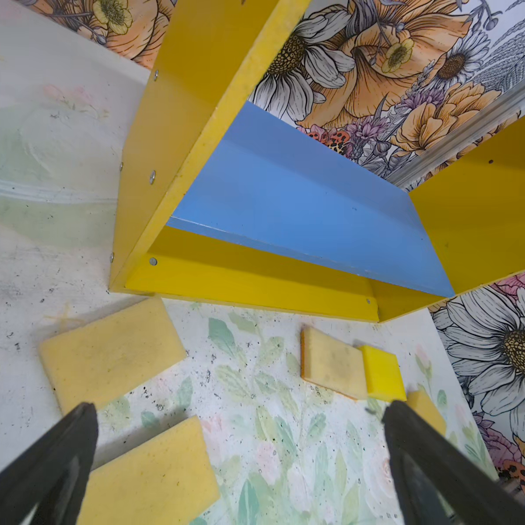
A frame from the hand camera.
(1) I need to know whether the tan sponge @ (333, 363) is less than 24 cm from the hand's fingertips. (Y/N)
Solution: N.
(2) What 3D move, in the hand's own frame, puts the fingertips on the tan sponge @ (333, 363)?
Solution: Right: 13.6 cm, down: 24.1 cm, forward: 25.4 cm.
